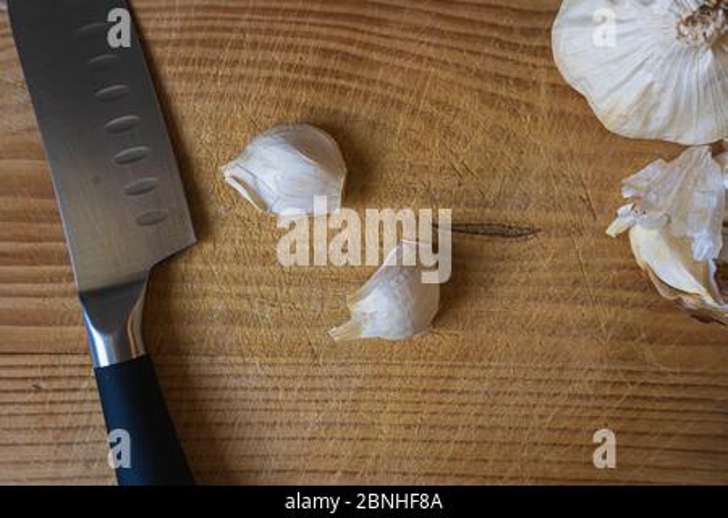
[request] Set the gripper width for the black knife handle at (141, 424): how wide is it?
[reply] approx. 0.6 in
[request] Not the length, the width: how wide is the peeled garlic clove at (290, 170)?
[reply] approx. 0.9 in
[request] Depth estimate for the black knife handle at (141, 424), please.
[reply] approx. 12.4 in
